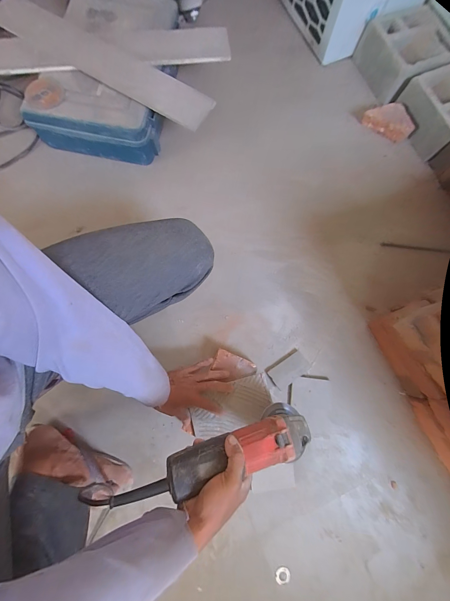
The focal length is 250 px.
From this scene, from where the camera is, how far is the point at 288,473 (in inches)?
21.41

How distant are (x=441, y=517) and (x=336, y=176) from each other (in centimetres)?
84.8

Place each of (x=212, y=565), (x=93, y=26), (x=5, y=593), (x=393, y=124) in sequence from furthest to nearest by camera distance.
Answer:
(x=393, y=124) > (x=93, y=26) > (x=212, y=565) > (x=5, y=593)

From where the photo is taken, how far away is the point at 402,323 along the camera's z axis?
1.679 feet

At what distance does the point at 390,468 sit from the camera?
21.74 inches

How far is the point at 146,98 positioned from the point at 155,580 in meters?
0.81

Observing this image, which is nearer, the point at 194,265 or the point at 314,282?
the point at 194,265

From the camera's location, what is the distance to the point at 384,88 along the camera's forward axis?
0.74 metres

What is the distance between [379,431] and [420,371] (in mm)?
167

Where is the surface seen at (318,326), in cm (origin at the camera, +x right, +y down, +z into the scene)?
(23.0, 6.3, 61.7)

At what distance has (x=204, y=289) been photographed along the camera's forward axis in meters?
0.63

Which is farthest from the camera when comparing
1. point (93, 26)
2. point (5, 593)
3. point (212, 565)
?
point (93, 26)

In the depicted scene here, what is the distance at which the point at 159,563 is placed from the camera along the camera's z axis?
0.26 m

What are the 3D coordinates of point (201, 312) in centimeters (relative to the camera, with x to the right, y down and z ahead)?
(-5.8, 2.9, 62.3)

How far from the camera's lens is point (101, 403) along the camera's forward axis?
0.57 metres

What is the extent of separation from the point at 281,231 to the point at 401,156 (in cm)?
42.6

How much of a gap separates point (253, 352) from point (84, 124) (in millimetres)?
661

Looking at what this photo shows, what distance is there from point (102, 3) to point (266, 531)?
1.28 m

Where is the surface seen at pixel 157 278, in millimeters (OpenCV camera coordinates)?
(-102, -33, 378)

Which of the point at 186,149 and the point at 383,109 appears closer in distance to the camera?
the point at 186,149

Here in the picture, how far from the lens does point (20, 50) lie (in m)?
0.58

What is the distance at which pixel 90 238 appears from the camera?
35.8cm

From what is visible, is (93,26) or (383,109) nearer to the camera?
(93,26)
